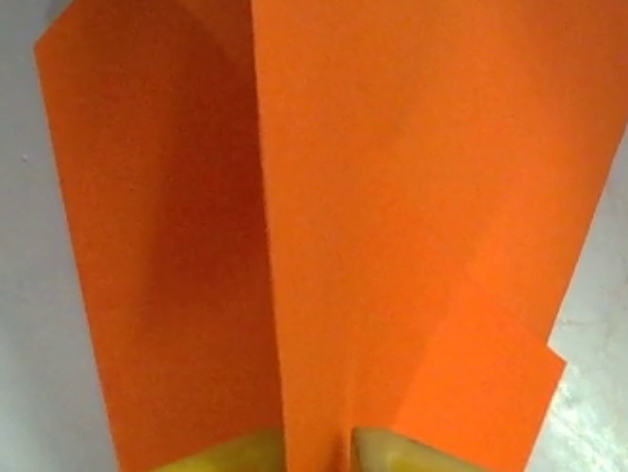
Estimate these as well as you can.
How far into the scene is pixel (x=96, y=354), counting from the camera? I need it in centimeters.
I'd estimate 11cm.
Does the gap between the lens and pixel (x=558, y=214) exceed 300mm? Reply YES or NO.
NO.
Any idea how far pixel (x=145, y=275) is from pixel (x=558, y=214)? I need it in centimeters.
I'd say 7cm.
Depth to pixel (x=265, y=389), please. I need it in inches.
Approximately 4in.
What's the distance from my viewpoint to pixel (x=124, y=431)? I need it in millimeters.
105mm.
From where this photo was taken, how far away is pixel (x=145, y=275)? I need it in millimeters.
Estimated at 113mm.
